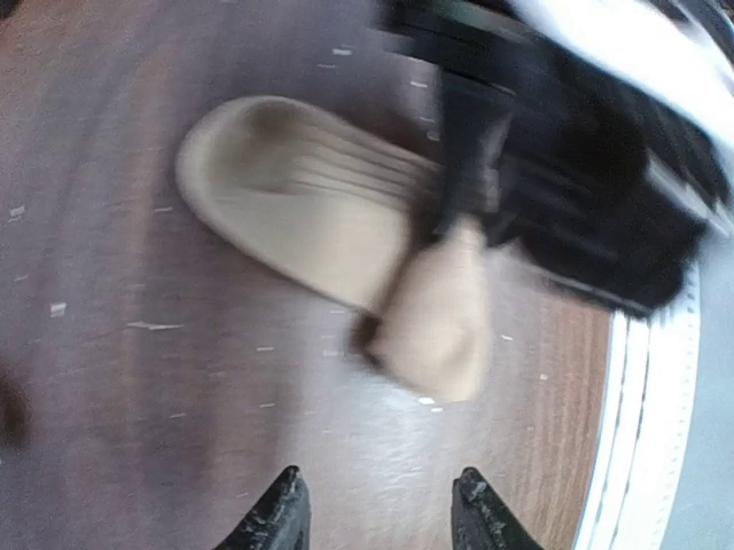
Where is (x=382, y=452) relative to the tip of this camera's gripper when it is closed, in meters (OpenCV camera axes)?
(0.001, 0.018, 0.064)

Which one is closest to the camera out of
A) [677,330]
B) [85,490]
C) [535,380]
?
[85,490]

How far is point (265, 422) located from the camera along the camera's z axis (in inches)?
5.61

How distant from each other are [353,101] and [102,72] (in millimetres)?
122

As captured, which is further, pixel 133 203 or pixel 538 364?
pixel 538 364

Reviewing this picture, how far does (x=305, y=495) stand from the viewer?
0.316ft

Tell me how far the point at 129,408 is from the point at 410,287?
0.121 meters

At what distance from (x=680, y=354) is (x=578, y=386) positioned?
12.5 cm

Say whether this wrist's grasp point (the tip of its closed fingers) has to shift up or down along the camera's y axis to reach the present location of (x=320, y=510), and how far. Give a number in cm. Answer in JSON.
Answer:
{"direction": "down", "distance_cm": 4.3}

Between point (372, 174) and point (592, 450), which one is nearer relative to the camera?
point (372, 174)

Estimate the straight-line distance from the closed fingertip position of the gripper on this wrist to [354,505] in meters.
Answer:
0.073

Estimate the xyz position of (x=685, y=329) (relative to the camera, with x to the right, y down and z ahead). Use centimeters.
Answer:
(24.3, 3.3, 23.7)

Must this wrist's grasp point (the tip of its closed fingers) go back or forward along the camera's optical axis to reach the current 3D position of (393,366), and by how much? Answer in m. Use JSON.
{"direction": "forward", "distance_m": 0.041}

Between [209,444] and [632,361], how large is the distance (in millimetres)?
249

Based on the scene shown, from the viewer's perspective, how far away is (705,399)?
0.249m

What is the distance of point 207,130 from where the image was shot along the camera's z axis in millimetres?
141

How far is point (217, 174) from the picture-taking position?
0.138 meters

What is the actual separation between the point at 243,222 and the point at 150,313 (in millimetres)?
51

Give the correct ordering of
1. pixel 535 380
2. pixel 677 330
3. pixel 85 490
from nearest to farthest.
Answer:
pixel 85 490
pixel 535 380
pixel 677 330

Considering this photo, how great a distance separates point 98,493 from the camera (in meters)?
0.116

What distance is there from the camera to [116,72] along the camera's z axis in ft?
0.426

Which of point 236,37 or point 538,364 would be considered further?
point 538,364

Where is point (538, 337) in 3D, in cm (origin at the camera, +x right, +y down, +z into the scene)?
(8.4, 2.6, 18.8)

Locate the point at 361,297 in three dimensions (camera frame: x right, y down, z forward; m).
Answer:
(-0.006, 0.004, 0.156)

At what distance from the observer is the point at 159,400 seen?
130 millimetres

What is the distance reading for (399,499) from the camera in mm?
158

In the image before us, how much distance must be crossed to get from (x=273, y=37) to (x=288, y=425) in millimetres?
177
